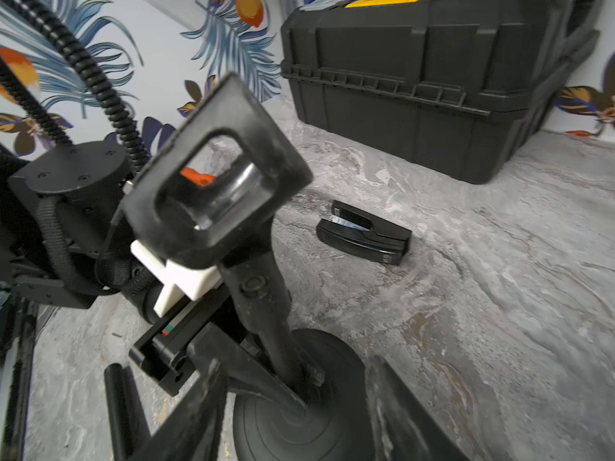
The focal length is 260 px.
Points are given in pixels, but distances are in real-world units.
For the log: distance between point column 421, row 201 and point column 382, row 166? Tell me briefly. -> Straight line: 0.095 m.
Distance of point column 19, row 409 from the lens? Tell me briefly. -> 0.256 m or so.
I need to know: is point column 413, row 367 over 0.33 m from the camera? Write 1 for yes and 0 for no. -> 0
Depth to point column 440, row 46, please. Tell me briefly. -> The camera is 0.283 m from point column 440, row 46.
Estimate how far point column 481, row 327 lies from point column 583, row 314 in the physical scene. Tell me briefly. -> I'd say 0.081 m.
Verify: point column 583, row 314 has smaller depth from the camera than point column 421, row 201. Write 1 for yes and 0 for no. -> 1
